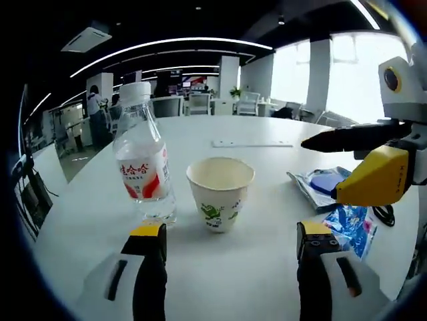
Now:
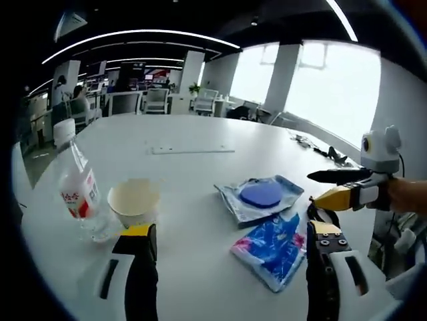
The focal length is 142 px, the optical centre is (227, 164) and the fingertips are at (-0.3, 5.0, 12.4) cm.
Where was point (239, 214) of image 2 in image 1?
[315, 199]
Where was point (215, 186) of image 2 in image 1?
[288, 173]
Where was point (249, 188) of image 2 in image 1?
[317, 178]
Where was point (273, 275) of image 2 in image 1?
[355, 255]
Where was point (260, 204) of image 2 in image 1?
[330, 191]
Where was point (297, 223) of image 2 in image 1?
[364, 209]
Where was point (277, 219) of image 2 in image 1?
[347, 205]
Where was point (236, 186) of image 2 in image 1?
[305, 176]
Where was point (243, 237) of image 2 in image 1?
[323, 221]
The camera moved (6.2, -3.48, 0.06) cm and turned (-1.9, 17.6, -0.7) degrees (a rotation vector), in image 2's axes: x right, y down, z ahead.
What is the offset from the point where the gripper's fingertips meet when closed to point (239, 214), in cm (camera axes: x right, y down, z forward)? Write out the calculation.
In image 1: (315, 199)
Lens distortion: too large to triangulate
Estimated depth ≈ 24.6 cm
Right of the camera ≈ 2.2 cm
Down from the camera ≈ 8.9 cm
From the fingertips = (right, down, depth) - fingertips = (2.2, 8.9, 24.6) - (-0.3, 5.0, 12.4) = (2.5, 3.9, 12.2) cm
Would the fingertips close on that exact spot? no
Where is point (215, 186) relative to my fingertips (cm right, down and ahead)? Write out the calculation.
In image 1: (288, 173)
Lens distortion: too large to triangulate
Estimated depth ≈ 29.2 cm
Right of the camera = (x - centre x) · depth / focal length = (215 - 227) · 29.2 / 142 = -2.5 cm
Down from the camera = (y - centre y) · depth / focal length = (186 - 164) · 29.2 / 142 = 4.5 cm
From the fingertips = (right, down, depth) - fingertips = (-2.5, 4.5, 29.2) - (-0.3, 5.0, 12.4) = (-2.2, -0.5, 16.8) cm
Would the fingertips close on that exact spot? no
